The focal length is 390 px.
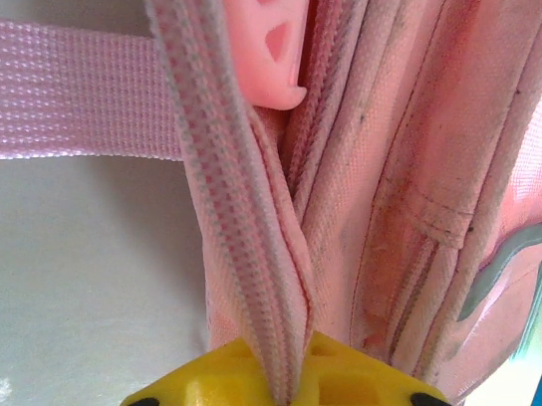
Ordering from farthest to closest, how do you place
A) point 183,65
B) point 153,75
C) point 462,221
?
point 462,221
point 153,75
point 183,65

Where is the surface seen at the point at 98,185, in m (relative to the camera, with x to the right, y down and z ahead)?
(-0.043, -0.004, 0.098)

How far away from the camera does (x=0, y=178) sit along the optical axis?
0.081 metres

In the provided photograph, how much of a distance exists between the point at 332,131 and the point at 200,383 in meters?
0.063

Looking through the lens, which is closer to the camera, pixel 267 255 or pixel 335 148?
pixel 267 255

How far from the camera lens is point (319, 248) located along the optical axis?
106 mm

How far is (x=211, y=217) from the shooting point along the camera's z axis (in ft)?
0.232

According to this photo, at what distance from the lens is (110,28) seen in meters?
0.089

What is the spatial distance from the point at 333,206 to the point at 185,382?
0.057m

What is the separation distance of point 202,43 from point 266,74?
0.76 inches

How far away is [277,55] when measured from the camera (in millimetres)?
79

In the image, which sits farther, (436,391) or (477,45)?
(477,45)

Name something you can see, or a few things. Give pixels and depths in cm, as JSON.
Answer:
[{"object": "pink zip strip", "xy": [229, 188], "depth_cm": 7.0}, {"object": "flat pink woven strap", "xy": [59, 90], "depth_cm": 8.3}]

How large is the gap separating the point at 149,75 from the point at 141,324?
0.073 meters

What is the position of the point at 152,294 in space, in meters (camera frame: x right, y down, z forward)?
(-0.036, 0.028, 0.119)

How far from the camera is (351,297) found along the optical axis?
138 millimetres

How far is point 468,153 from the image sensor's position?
111mm

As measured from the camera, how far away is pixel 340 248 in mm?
119
